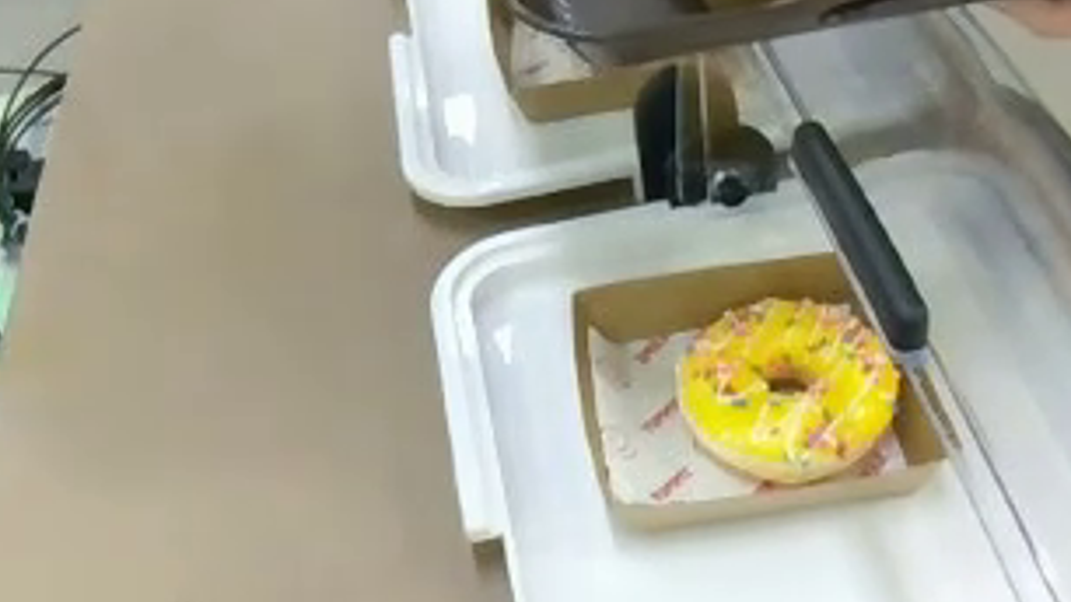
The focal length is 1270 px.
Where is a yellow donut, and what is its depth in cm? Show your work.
Position in the image: (785, 383)
Edge pixels: (680, 392), (897, 392)
Size in pixels = 897 - 680 = 217 px
Physical size ≈ 9.3 cm
Depth = focal length × physical size / size in pixels = 1270 × 9.3 / 217 = 54.4 cm
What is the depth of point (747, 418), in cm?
52.4
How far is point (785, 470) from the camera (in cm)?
50.9
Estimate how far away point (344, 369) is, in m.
0.629
